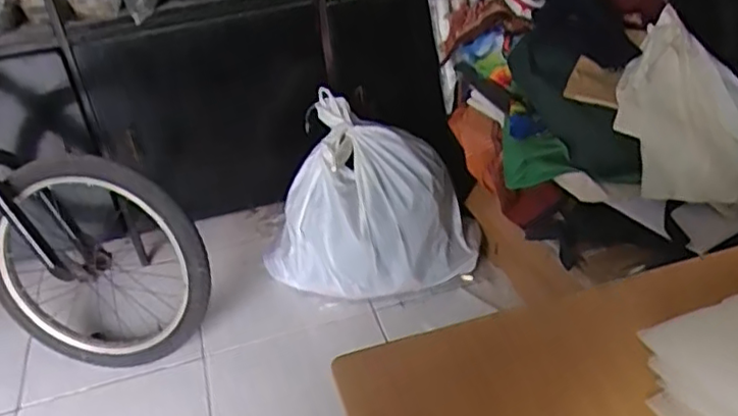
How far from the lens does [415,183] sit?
141.5 centimetres

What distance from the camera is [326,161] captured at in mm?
1420

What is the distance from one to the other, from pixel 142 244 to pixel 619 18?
1265 millimetres

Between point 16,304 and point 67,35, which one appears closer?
point 67,35

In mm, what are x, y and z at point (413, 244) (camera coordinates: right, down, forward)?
(96, 79, 1439)

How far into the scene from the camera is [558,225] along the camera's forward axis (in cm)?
120.9

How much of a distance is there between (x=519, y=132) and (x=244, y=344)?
789 millimetres

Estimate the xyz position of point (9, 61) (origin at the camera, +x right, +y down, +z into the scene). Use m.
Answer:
(-0.744, -0.303, 1.372)

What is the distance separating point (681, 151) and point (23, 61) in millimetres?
1260

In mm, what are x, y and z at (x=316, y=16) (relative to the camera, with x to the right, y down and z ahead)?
(-123, -448, 1553)

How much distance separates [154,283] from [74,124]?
48.7cm

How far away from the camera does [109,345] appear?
1505 millimetres

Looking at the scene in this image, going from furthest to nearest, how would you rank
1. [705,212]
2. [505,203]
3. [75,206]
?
1. [75,206]
2. [505,203]
3. [705,212]

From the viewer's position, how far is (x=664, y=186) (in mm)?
1049

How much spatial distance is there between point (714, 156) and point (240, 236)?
1235mm

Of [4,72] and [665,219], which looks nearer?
[665,219]

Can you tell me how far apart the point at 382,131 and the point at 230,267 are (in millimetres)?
576

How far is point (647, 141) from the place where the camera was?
103.8 centimetres

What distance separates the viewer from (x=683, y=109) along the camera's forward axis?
1024 millimetres

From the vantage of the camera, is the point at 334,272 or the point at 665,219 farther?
the point at 334,272

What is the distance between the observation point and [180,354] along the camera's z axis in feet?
4.876

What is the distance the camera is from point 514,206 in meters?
1.230

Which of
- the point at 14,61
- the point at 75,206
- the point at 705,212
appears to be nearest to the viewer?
the point at 705,212
